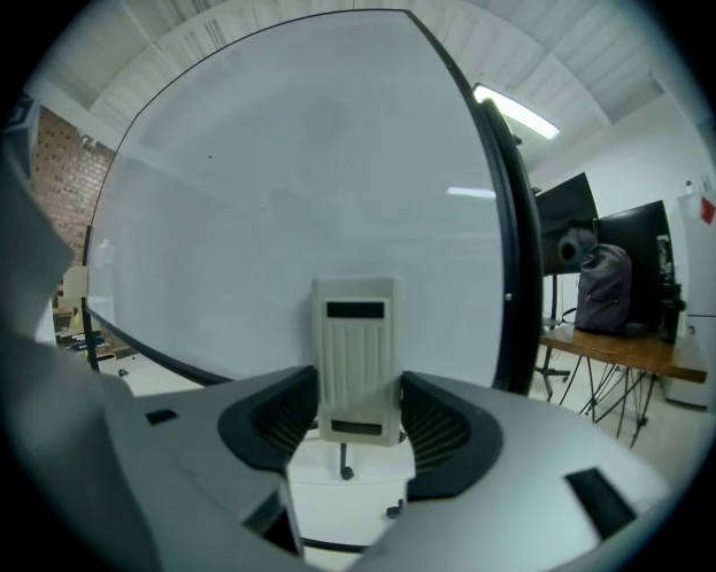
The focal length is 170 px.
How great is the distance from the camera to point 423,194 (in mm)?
124

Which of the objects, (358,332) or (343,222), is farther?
(343,222)

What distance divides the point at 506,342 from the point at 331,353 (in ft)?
0.47

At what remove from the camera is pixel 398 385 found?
8.6cm

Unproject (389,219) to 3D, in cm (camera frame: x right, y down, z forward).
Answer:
(2.4, -5.2, 12.8)

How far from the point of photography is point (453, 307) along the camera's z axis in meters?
0.12

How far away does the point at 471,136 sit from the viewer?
11.9 centimetres

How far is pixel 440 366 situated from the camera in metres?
0.12

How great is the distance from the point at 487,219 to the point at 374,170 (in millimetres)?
106

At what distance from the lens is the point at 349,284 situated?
0.307 ft

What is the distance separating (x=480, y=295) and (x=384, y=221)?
9.8 centimetres

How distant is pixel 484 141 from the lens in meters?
0.12

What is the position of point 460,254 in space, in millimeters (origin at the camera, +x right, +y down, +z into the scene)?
(80, -24, 122)

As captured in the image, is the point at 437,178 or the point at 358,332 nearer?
the point at 358,332

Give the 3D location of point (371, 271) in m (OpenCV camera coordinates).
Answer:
(0.011, -0.011, 0.132)

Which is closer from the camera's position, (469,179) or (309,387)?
(309,387)

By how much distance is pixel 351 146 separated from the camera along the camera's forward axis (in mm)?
135

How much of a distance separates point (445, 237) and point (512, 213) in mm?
75

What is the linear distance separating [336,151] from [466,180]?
0.398 ft

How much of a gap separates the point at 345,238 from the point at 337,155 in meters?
0.08

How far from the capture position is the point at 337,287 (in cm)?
9.4
